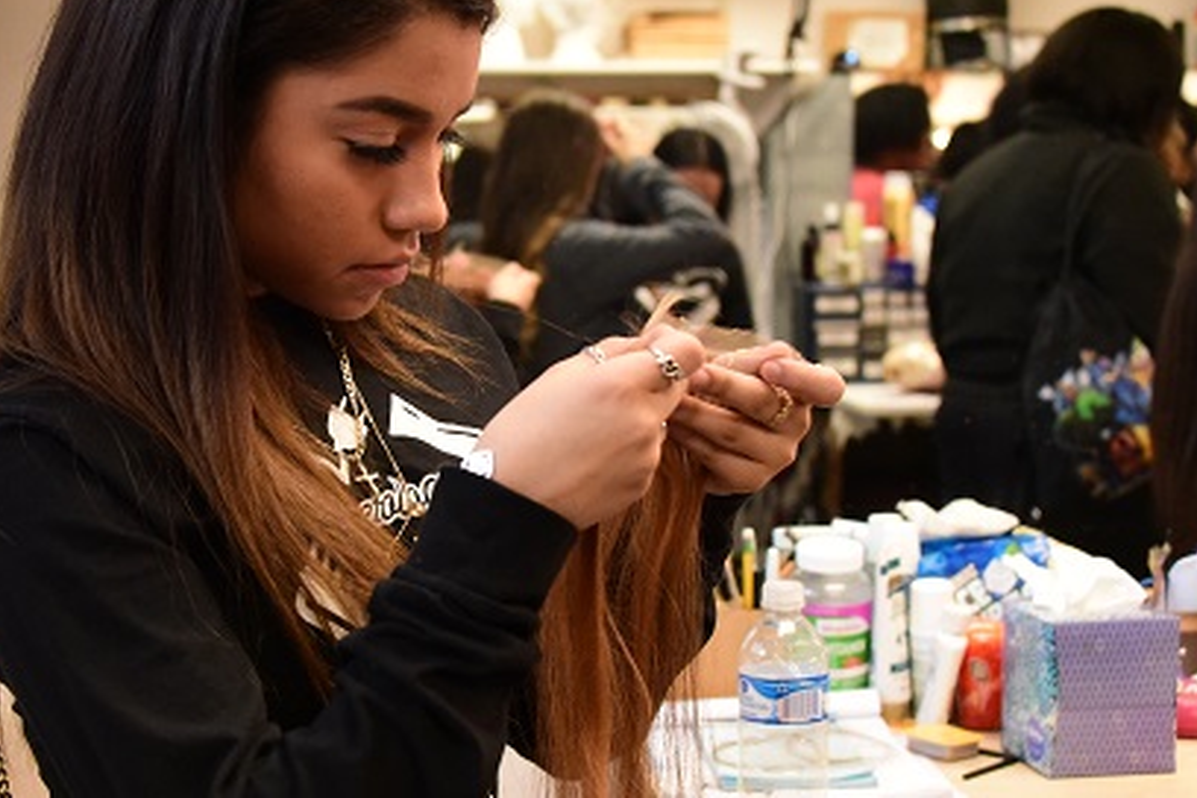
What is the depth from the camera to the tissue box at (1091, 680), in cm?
176.7
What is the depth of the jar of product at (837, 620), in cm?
194.4
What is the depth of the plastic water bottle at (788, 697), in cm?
173.3
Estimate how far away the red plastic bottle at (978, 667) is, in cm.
190.2
